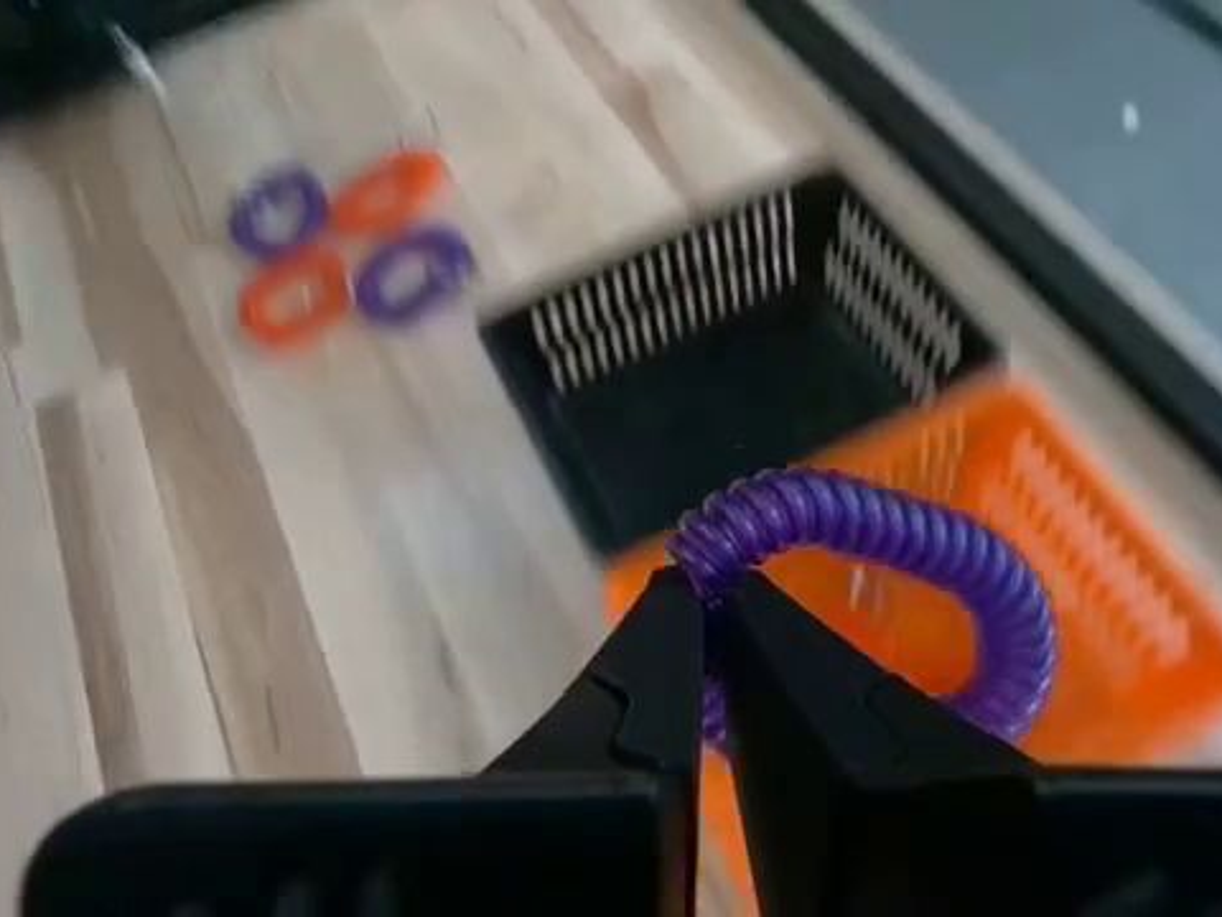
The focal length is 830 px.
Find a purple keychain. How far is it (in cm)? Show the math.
Position in the image: (434, 243)
Opposite edges: (358, 307), (465, 243)
Size in pixels = sqrt((465 - 358)^2 + (307 - 243)^2) = 125 px
Physical size: about 5.7 cm
Distance = focal length * physical size / size in pixels = 830 * 5.7 / 125 = 37.8 cm
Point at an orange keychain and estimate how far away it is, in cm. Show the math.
Position in the image: (309, 276)
Opposite edges: (240, 321), (344, 281)
Size in pixels = sqrt((344 - 240)^2 + (321 - 281)^2) = 111 px
Physical size: about 5.2 cm
Distance = focal length * physical size / size in pixels = 830 * 5.2 / 111 = 38.9 cm
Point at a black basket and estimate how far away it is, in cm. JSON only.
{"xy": [701, 360], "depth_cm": 34.4}
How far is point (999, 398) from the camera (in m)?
0.26
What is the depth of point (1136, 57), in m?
1.46
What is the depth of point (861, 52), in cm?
40.7
